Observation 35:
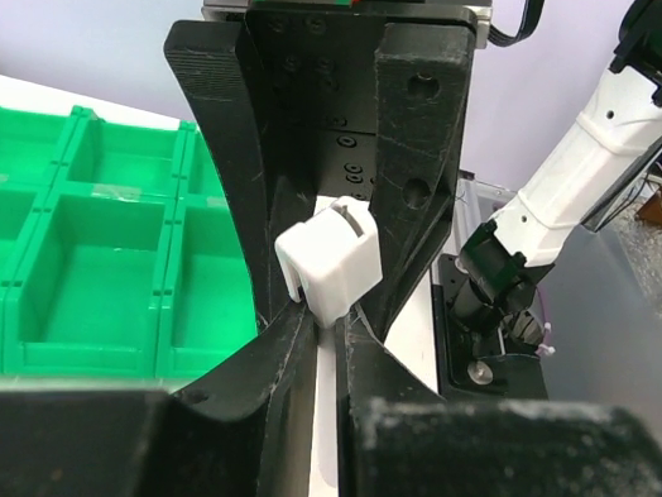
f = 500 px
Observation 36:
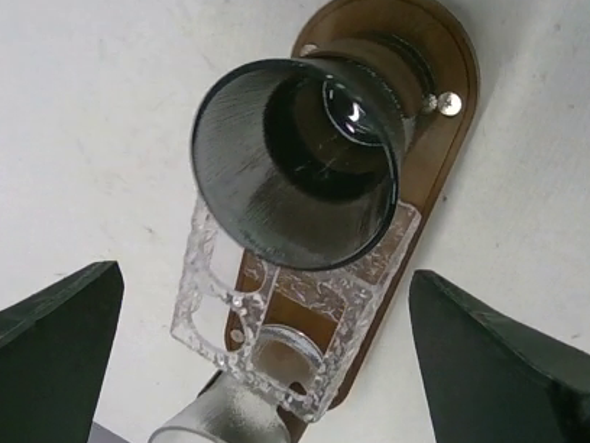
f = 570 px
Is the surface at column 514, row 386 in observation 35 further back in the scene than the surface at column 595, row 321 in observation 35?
No
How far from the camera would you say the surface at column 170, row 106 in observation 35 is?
0.784 m from the camera.
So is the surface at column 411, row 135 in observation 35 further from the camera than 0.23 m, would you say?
No
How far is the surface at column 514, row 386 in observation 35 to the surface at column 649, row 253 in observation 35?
That's roughly 0.426 m.
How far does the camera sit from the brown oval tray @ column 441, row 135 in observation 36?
0.292 m or so.
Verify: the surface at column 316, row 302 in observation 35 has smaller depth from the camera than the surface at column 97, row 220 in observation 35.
Yes
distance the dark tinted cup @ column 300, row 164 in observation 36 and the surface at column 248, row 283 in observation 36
Approximately 0.069 m.
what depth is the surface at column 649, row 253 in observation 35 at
The depth is 0.807 m.
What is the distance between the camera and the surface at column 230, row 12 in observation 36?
Its depth is about 0.337 m.
